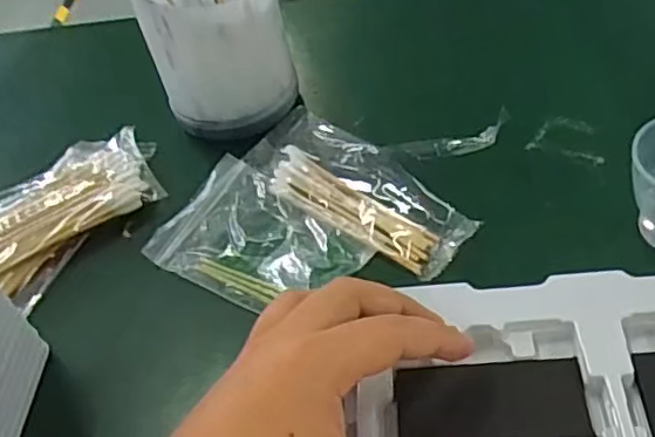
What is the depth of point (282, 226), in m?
0.362
